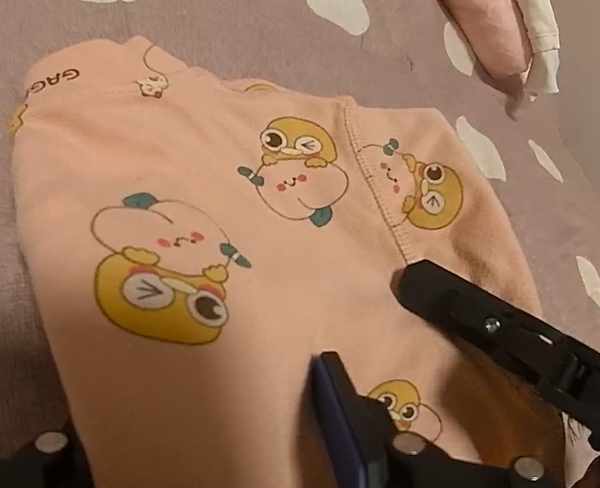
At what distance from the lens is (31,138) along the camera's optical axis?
4.09 inches

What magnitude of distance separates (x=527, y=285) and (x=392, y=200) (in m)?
0.067

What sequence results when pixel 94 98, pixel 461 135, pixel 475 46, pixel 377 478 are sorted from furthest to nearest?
pixel 475 46 → pixel 461 135 → pixel 94 98 → pixel 377 478

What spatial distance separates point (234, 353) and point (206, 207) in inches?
1.90

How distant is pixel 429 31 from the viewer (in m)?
0.399

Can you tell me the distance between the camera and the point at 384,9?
1.180 ft

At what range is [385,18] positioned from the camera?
35.7 centimetres

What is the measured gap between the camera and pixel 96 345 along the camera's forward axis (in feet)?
0.262

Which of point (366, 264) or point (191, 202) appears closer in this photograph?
point (191, 202)

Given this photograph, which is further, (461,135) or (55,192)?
(461,135)

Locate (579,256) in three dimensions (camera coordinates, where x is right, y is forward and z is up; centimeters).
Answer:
(28.6, 35.7, -0.9)

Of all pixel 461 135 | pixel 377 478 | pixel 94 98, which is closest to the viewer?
pixel 377 478

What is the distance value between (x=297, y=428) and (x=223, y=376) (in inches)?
0.93

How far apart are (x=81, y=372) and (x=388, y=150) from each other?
0.147m

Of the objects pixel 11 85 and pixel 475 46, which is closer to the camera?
pixel 11 85

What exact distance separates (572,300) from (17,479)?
370 mm

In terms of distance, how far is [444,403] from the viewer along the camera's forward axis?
0.132 metres

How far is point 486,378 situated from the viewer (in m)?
0.133

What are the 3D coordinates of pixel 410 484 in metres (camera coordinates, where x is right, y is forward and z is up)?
(0.023, 0.070, -0.046)

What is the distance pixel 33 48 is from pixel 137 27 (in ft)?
0.208

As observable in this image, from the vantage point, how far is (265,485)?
0.081 meters

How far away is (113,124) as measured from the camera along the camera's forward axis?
11.8 centimetres

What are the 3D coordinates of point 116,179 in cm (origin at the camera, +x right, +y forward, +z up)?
(-5.0, 10.8, 1.8)
